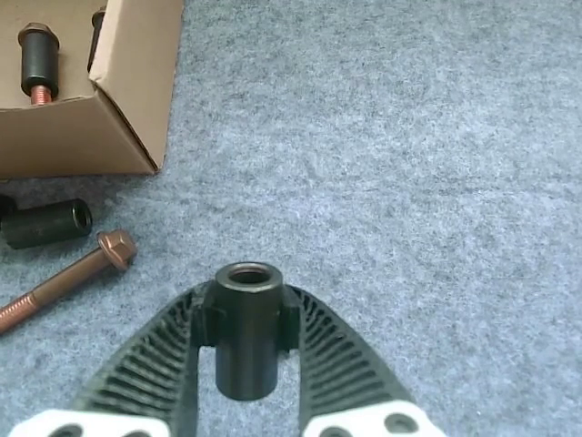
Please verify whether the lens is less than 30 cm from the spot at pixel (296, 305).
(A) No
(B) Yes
(B)
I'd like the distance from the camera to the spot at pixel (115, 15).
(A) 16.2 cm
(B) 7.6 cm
(A)
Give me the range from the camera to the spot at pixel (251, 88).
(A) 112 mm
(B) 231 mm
(B)
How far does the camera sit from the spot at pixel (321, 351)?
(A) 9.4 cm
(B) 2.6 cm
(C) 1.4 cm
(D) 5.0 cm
(A)
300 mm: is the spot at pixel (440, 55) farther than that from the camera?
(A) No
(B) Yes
(A)
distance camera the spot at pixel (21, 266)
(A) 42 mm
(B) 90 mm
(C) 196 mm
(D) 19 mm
(C)
